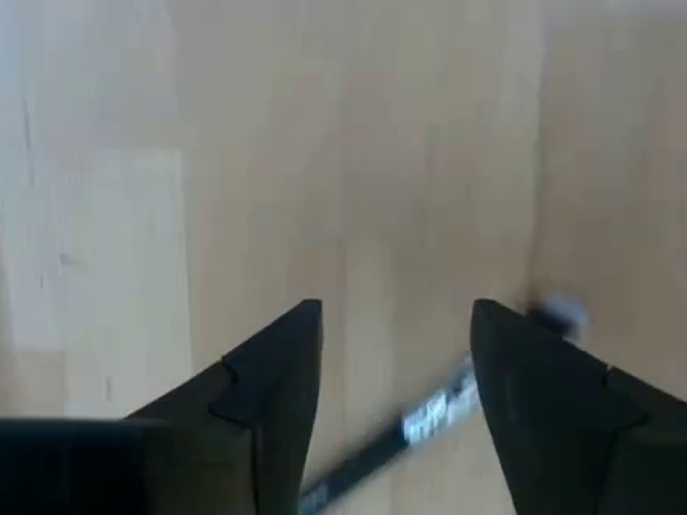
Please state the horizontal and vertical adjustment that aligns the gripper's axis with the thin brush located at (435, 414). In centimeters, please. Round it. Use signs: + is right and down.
(+1, +3)
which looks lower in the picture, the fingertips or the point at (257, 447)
the point at (257, 447)
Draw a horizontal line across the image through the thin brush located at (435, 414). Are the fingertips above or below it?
above
